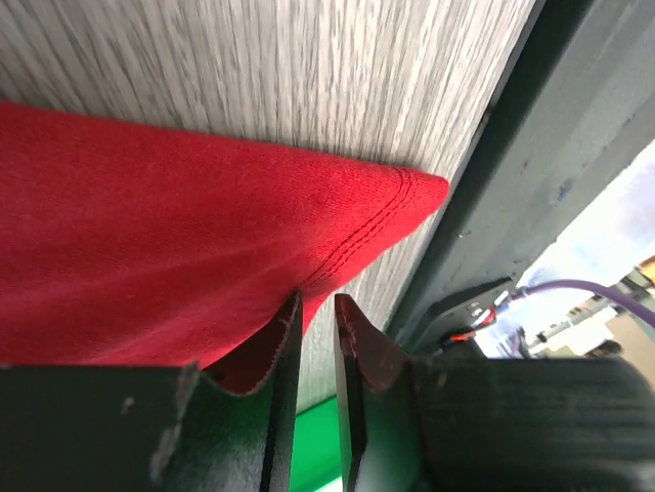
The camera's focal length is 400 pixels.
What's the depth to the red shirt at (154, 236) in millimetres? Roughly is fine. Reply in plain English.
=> The distance between the lens and the red shirt at (154, 236) is 84 mm.
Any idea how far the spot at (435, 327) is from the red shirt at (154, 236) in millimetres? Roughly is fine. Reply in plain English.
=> A string stretched from the spot at (435, 327) to the red shirt at (154, 236) would measure 249 mm.
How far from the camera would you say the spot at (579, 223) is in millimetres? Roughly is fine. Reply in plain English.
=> The spot at (579, 223) lies at roughly 258 mm from the camera.
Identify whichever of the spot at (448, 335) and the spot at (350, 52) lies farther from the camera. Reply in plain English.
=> Given the spot at (448, 335) and the spot at (350, 52), the farther one from the lens is the spot at (448, 335).
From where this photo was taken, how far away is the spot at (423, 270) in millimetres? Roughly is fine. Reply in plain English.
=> The spot at (423, 270) has a depth from the camera of 206 mm.
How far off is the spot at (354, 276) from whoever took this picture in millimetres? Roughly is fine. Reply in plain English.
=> The depth of the spot at (354, 276) is 153 mm.
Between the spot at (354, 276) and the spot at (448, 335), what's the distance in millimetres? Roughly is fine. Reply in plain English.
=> Going straight from the spot at (354, 276) to the spot at (448, 335) covers 202 mm.
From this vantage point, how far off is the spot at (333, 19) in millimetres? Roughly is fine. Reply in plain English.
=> The image puts the spot at (333, 19) at a depth of 69 mm.
